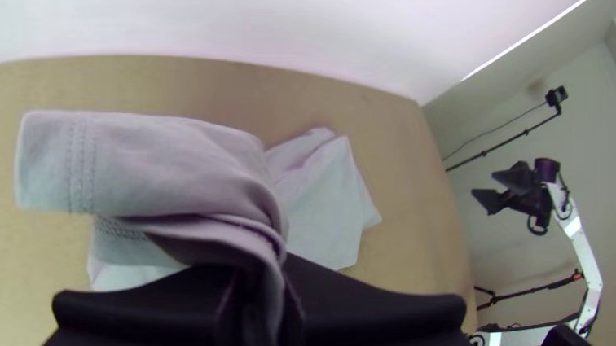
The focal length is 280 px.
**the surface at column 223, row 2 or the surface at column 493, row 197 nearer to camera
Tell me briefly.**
The surface at column 223, row 2, I think.

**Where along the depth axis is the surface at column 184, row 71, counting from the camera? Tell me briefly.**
About 36.3 centimetres from the camera.

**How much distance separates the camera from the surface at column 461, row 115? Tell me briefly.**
165.4 centimetres.

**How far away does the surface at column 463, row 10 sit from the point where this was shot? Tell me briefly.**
About 50.5 centimetres.

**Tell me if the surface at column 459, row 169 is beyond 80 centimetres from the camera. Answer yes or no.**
Yes

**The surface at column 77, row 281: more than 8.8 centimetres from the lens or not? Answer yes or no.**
Yes

